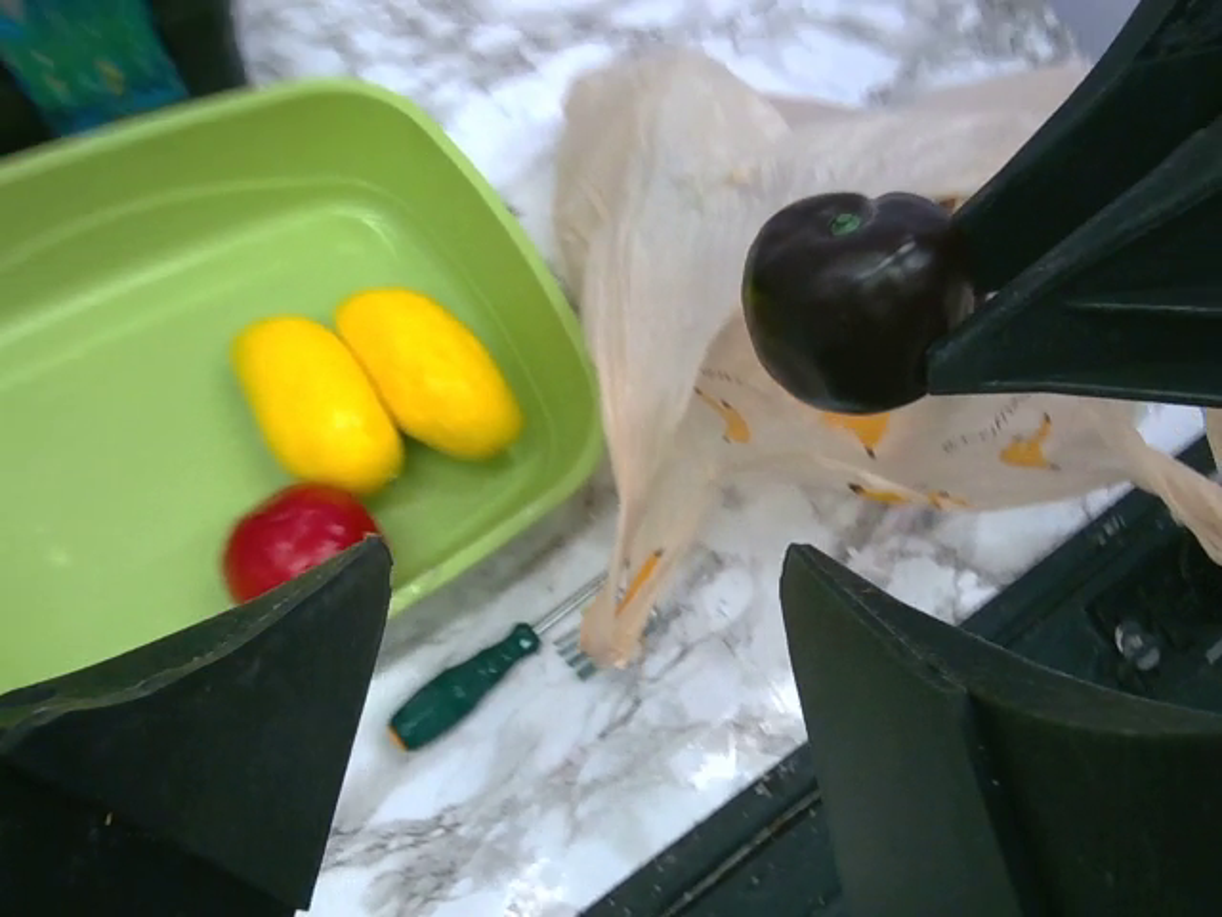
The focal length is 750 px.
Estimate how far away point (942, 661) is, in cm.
8.6
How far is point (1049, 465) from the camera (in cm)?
40.2
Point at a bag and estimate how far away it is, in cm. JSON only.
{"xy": [669, 308], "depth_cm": 29.9}
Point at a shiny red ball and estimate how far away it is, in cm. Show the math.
Location: (293, 541)
Edge pixels: (224, 571), (354, 498)
Size in pixels = √((354 - 224)² + (571 - 498)²) = 149 px
Real size ≈ 6.5 cm
Distance = focal length × real size / size in pixels = 750 × 6.5 / 149 = 32.7 cm
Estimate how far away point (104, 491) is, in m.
0.391
